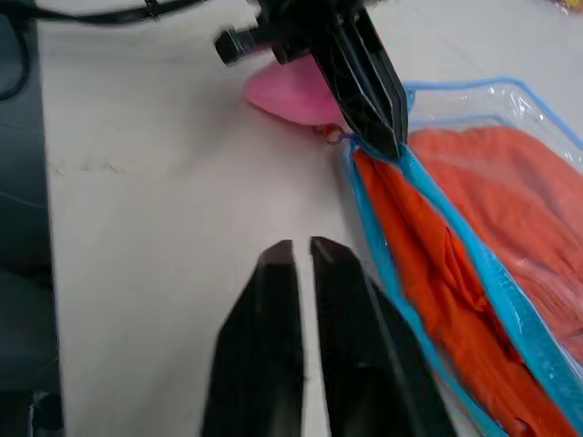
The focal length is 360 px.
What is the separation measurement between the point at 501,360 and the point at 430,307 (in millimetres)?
35

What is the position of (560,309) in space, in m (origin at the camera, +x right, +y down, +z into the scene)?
(0.134, 0.044, 0.172)

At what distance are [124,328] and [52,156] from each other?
4.37 inches

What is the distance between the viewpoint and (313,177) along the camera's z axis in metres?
0.220

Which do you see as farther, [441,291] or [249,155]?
[249,155]

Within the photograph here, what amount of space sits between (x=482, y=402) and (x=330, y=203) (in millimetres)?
120

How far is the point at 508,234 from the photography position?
7.57 inches

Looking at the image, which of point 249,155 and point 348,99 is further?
point 249,155

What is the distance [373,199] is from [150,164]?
0.127 m

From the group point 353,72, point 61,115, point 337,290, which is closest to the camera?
point 337,290

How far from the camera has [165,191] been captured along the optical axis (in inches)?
7.72

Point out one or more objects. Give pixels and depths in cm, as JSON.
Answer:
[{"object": "pink plush toy", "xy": [292, 96], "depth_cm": 21.2}]

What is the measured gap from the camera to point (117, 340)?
145 mm

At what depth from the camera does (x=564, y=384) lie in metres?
0.135

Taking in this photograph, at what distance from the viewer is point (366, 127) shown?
0.178m

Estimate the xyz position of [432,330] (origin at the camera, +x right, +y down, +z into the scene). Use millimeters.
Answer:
(67, 51, 162)

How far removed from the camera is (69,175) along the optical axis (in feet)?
0.626

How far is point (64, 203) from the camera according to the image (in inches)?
7.10
